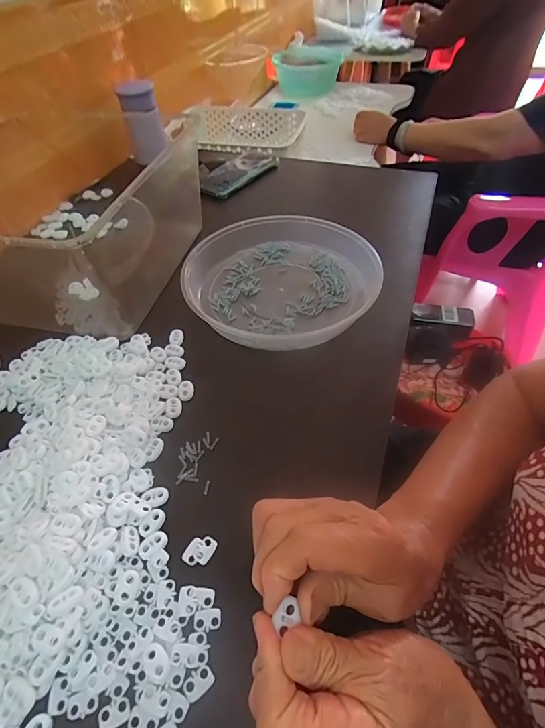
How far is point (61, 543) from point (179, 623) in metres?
0.100

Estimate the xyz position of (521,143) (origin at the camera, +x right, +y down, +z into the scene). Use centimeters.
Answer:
(55.1, -48.7, 82.8)

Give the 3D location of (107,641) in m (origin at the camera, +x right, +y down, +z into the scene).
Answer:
(-0.111, 0.187, 0.253)

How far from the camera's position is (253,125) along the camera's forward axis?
95.3cm

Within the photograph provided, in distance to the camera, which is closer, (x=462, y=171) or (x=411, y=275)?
(x=411, y=275)

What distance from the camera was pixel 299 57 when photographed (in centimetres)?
151.3

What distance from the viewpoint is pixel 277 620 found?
19.6 centimetres

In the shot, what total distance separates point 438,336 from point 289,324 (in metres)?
0.472

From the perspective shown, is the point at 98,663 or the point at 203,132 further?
the point at 203,132

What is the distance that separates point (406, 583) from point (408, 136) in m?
1.066

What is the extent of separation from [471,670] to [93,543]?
30.1cm

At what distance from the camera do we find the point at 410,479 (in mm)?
290

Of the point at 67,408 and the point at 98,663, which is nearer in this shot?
the point at 98,663

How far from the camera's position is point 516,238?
0.903m

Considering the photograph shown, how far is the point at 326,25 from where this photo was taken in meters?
1.636

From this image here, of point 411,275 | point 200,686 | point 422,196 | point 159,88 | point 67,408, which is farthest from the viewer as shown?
point 159,88

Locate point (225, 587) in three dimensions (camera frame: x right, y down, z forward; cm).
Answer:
(-3.4, 16.2, 27.3)

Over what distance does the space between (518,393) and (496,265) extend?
834 millimetres

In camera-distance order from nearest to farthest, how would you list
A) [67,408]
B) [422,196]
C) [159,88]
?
1. [67,408]
2. [422,196]
3. [159,88]

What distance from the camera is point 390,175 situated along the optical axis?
66.4 centimetres

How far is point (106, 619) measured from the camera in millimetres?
260

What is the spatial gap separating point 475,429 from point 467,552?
10.4cm

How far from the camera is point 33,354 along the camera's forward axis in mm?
424
